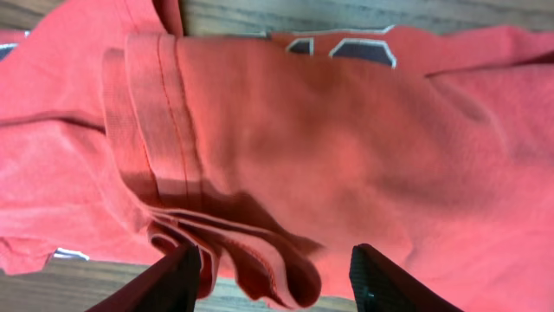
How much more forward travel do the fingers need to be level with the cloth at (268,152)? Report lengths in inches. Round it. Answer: I'd say 2 in.
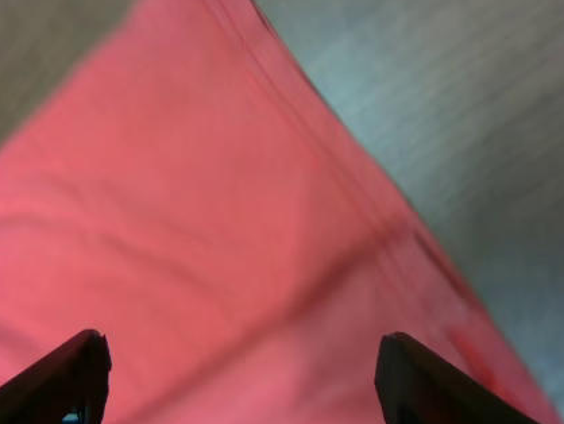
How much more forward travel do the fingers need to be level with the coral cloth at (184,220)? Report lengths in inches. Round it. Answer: I'd say 5 in.
